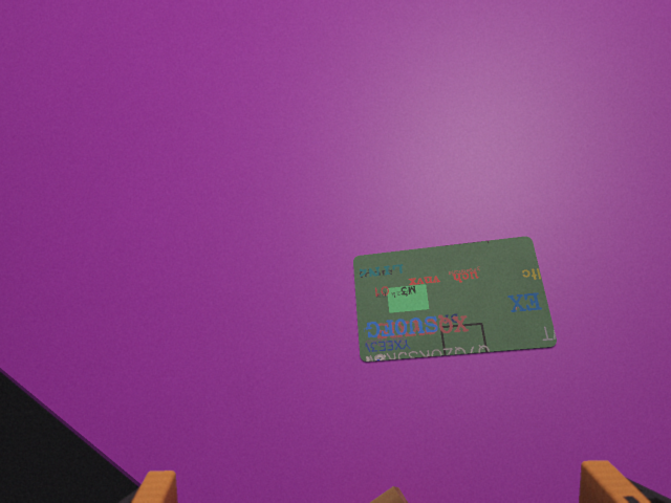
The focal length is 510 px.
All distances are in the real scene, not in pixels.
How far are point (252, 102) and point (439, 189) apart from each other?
132mm

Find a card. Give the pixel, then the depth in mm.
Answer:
[451, 301], 242 mm

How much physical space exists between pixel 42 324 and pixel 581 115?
310mm

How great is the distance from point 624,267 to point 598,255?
0.038 ft

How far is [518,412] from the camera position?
218 mm

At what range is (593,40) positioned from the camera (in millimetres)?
293

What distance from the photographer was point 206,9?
1.193ft

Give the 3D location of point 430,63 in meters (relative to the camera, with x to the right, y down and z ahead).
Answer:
(0.056, -0.111, 0.306)

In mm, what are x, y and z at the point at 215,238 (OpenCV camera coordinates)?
(-66, -7, 280)

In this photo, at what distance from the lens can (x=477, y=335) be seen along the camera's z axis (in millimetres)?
233

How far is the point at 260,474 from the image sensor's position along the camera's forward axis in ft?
0.736

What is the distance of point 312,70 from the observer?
32.1cm

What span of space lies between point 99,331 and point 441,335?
0.177 m

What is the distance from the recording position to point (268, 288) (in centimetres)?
26.2

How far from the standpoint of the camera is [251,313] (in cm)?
25.8
